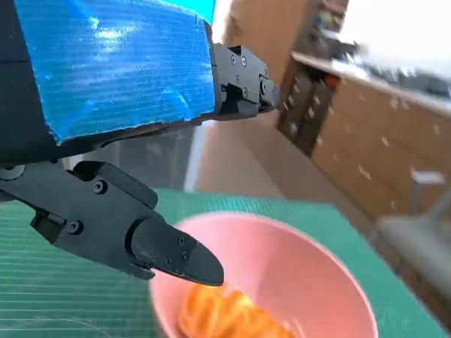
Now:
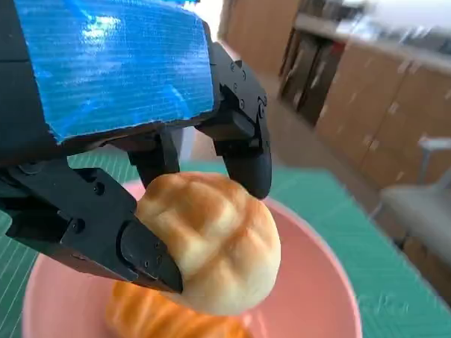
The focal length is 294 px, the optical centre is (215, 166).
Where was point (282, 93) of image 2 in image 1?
[278, 125]
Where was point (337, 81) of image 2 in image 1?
[332, 114]
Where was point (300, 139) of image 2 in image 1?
[298, 167]
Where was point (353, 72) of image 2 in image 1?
[347, 106]
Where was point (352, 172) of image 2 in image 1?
[347, 201]
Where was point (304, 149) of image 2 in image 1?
[302, 178]
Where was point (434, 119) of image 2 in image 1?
[423, 152]
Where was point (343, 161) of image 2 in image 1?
[339, 190]
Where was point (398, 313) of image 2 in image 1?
[399, 326]
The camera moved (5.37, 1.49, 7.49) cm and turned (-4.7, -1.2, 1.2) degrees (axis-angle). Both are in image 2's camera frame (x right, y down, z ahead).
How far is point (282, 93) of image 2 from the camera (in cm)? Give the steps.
In image 1: (278, 125)
Lens distortion: small
Without the rotation = (278, 125) rotated by (4.7, 1.2, -1.2) degrees = (284, 98)
Shift in y = 98 - 93 = 5 px, too small to triangulate
Depth ~ 286.9 cm
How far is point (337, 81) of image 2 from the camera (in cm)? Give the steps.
In image 1: (332, 114)
Lens distortion: small
Without the rotation = (332, 114) rotated by (4.7, 1.2, -1.2) degrees = (340, 86)
Shift in y = 86 - 81 = 5 px, too small to triangulate
Depth ~ 219.8 cm
